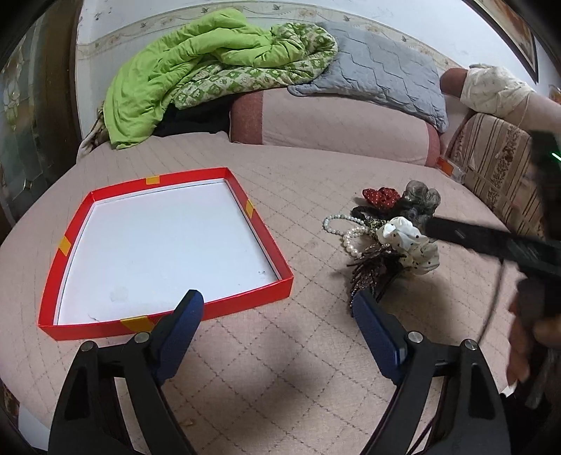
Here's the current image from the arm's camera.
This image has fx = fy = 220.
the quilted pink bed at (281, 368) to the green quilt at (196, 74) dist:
801 mm
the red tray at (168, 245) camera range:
229 mm
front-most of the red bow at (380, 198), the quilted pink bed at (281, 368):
the quilted pink bed
